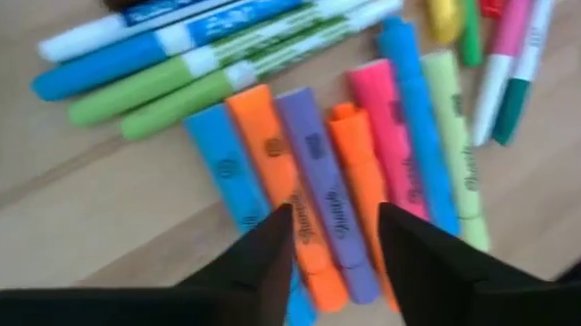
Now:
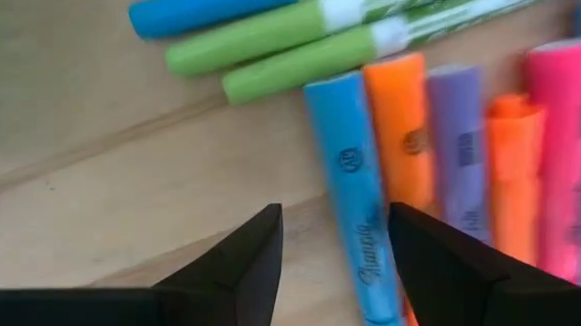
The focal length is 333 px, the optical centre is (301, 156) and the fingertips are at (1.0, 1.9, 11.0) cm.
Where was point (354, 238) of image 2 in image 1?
[242, 227]
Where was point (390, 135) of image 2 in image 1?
[254, 144]
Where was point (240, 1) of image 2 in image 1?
[122, 65]
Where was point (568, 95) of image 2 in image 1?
[379, 97]
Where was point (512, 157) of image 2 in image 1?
[349, 149]
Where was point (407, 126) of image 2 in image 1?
[266, 136]
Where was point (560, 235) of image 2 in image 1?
[405, 198]
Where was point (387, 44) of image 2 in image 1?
[239, 80]
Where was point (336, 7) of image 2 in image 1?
[195, 60]
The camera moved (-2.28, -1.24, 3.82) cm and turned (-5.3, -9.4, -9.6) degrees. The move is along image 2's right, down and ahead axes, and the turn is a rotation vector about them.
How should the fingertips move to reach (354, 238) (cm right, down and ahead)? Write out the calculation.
Same point in image 1: (242, 227)
Lens distortion: small
Corrected for the turn = (242, 227) rotated by (5.3, 9.4, 9.6) degrees = (289, 189)
Disparity in x = 289 − 354 = -65 px
Pixels from centre = 289 − 301 = -12 px
Depth = (focal length × move right − pixels from centre × move ahead) / disparity = (333 × (-2.28) − (-12) × 3.82) / (-65) = (-759.24 − (-45.84)) / (-65) = -713.4 / (-65) = 11.0 cm
Right of the camera = (x − centre x) × depth / focal length = (354 − 301) × 11.0 / 333 = 1.8 cm
Down from the camera = (y − centre y) × depth / focal length = (238 − 156) × 11.0 / 333 = 2.7 cm
From the fingertips = (right, down, depth) − fingertips = (1.8, 2.7, 11.0) − (1.0, 1.9, 11.0) = (0.8, 0.8, 0.0) cm
If I closed now, would that point be between the fingertips? yes
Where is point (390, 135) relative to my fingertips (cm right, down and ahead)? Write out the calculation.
Same point in image 1: (254, 144)
Lens distortion: small
Corrected for the turn = (254, 144) rotated by (5.3, 9.4, 9.6) degrees = (314, 110)
Disparity in x = 314 − 390 = -76 px
Pixels from centre = 314 − 301 = 13 px
Depth = (focal length × move right − pixels from centre × move ahead) / disparity = (333 × (-2.28) − 13 × 3.82) / (-76) = (-759.24 − 49.66) / (-76) = -808.9 / (-76) = 10.6 cm
Right of the camera = (x − centre x) × depth / focal length = (390 − 301) × 10.6 / 333 = 2.8 cm
Down from the camera = (y − centre y) × depth / focal length = (135 − 156) × 10.6 / 333 = -0.7 cm
From the fingertips = (right, down, depth) − fingertips = (2.8, -0.7, 10.6) − (1.0, 1.9, 11.0) = (1.8, -2.6, -0.4) cm
If I closed now, would that point be between the fingertips? no
